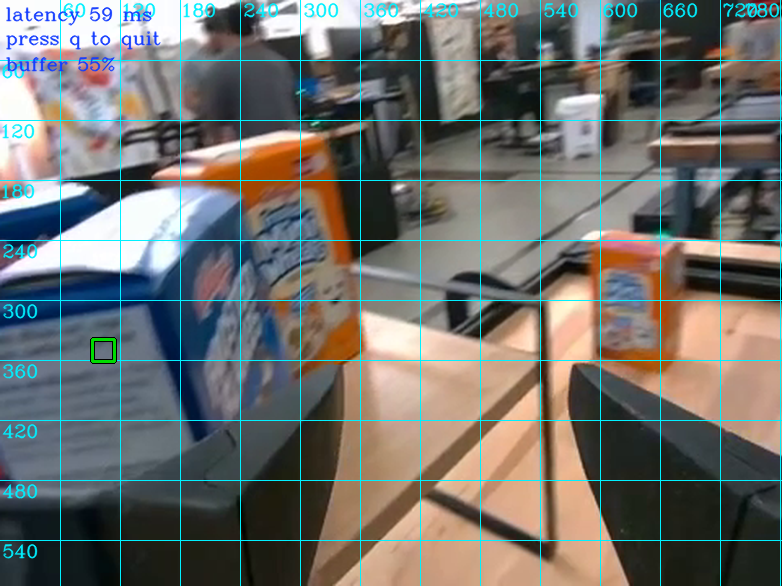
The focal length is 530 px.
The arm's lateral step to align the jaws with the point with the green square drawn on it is 9.5 cm left.
